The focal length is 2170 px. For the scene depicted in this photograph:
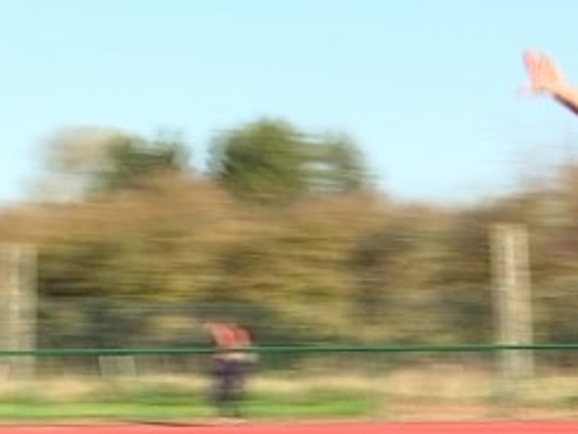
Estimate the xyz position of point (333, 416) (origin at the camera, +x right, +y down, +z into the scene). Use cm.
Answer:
(69, 310, 3376)

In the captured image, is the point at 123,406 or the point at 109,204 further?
the point at 109,204

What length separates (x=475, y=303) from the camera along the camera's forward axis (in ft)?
121

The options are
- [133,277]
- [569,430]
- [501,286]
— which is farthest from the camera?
[133,277]

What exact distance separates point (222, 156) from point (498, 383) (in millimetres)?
45974

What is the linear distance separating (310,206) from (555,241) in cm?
639

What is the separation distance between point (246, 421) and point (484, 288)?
8868 millimetres

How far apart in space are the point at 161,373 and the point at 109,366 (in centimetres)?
103

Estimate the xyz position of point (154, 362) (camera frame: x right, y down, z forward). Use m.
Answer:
(-2.31, 2.50, 37.60)

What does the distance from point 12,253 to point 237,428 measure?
1015 cm

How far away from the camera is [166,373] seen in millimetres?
37295

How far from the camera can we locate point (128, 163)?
239 ft

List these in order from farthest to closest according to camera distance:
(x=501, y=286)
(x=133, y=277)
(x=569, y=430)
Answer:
1. (x=133, y=277)
2. (x=501, y=286)
3. (x=569, y=430)

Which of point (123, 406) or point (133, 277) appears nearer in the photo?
point (123, 406)

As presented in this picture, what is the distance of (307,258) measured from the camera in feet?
158

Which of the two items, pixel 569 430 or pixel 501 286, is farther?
pixel 501 286

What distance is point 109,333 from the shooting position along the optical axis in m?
39.3

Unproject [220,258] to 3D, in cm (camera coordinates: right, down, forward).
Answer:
(-157, 95, 5025)

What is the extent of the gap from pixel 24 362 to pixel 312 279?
11525 mm

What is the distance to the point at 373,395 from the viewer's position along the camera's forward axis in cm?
3476

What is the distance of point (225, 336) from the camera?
116 ft

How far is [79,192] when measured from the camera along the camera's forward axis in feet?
203

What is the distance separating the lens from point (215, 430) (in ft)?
100
